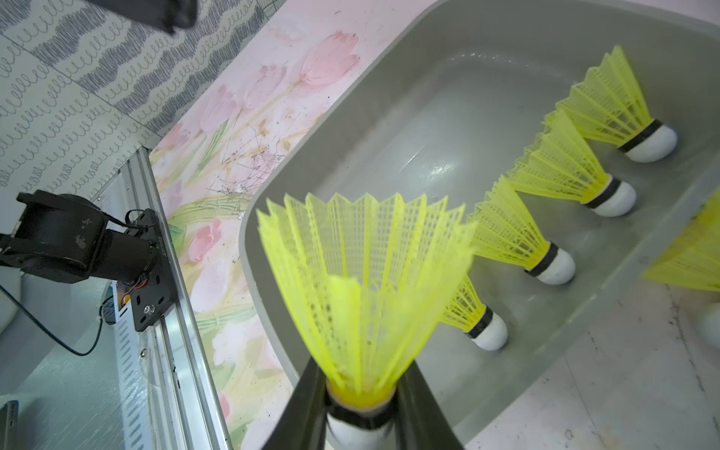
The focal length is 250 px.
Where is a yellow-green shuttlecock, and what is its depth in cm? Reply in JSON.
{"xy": [508, 239], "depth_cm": 17.7}
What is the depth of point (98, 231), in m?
0.323
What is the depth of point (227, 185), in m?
0.395
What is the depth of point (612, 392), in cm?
16.2
